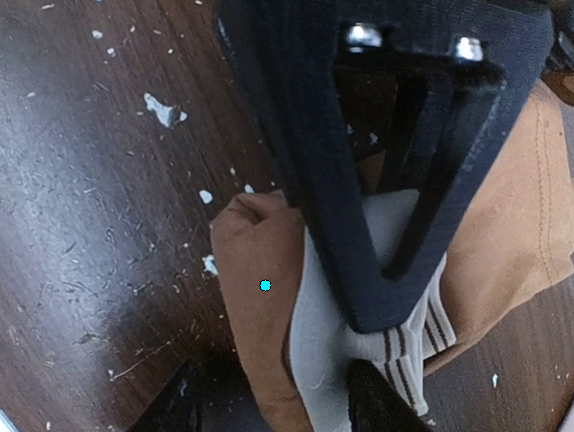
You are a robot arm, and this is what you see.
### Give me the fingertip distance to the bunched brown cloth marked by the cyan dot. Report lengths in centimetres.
It measures 3.2 centimetres.

